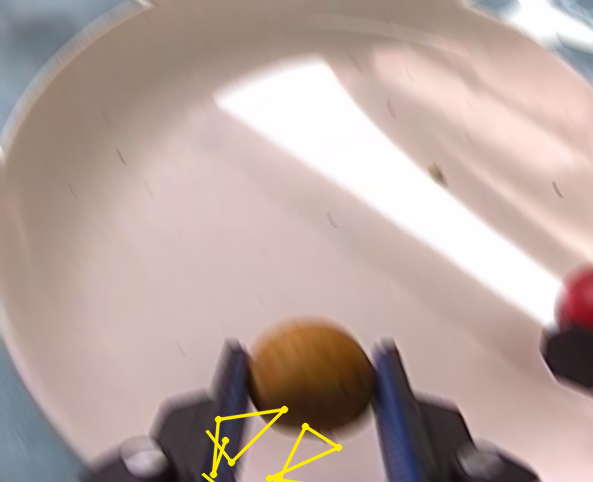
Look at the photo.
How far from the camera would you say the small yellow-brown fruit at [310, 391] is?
107 mm.
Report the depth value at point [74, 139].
185 mm.
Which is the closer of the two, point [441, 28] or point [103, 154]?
Point [103, 154].
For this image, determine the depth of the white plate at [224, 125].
212 mm.
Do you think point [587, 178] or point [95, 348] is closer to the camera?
Point [95, 348].
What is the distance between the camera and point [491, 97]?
241 mm.
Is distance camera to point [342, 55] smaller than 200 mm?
Nope.
